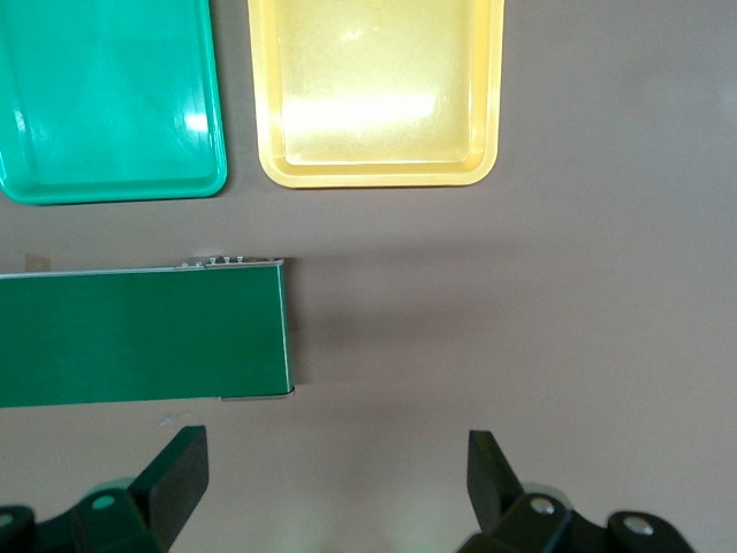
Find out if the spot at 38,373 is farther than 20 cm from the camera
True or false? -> true
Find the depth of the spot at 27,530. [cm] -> roughly 10.0 cm
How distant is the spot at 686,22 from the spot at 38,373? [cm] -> roughly 82.9 cm
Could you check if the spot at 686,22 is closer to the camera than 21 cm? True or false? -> false
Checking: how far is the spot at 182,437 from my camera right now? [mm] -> roughly 139 mm
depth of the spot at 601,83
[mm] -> roughly 512 mm
